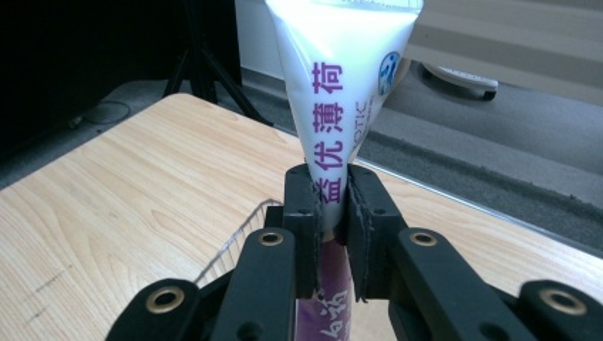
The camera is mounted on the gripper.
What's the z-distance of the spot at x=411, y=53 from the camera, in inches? About 47.2 inches.
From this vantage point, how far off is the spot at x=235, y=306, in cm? About 5.1 centimeters.
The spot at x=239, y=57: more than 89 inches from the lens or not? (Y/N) N.
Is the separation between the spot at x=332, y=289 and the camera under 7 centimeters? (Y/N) N.
